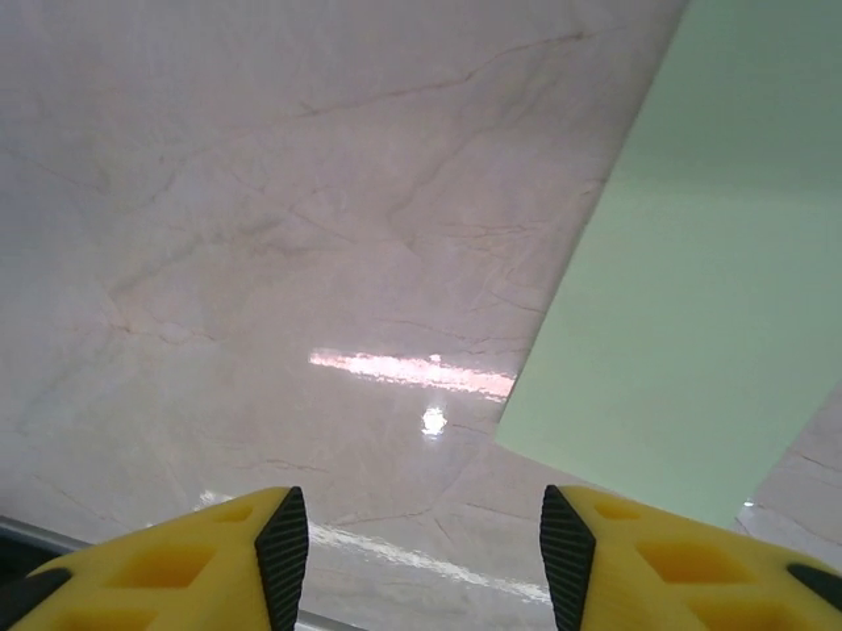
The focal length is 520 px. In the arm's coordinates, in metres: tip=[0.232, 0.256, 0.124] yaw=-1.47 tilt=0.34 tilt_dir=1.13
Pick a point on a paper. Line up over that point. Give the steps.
Paper: at (697, 289)
Spot straight below the gripper: (508, 326)
Offset right in the image ≈ 0.064 m
Offset up in the image ≈ 0.019 m
Image right, in the arm's axes = (cos(yaw), sin(yaw)) = (cos(-1.47), sin(-1.47)) = (0.101, -0.995)
Image up, in the arm's axes = (-sin(yaw), cos(yaw)) = (0.995, 0.101)
Move = offset right × image right + offset up × image up = 0.064 × (0.101, -0.995) + 0.019 × (0.995, 0.101) = (0.025, -0.062) m
Target = tip + move = (0.232, 0.256) + (0.025, -0.062) = (0.257, 0.194) m
Distance to move = √(0.025² + (-0.062)²) = 0.067 m
Lined up before the move (within 0.02 m)? 0.067 ≥ 0.02, so no
